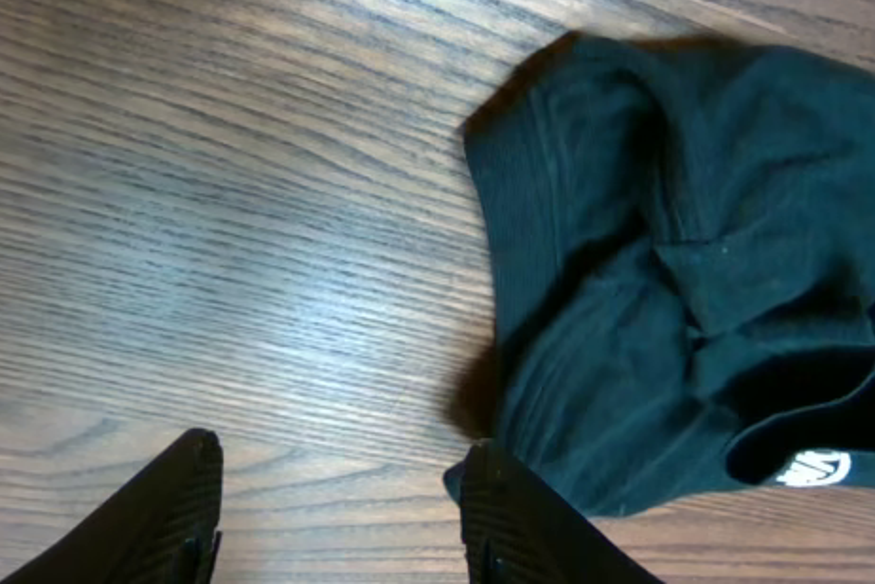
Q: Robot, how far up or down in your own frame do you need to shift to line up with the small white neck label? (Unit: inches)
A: The small white neck label is 3.5 in down.
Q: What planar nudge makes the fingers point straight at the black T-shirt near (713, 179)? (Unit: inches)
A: 3.2 in to the right and 1.0 in up in the gripper's own frame.
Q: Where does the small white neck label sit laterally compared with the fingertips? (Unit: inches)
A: 6.4 in to the right.
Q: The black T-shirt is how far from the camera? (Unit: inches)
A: About 5.3 in.
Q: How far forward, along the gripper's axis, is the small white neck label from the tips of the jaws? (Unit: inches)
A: 3.3 in from the fingertips.
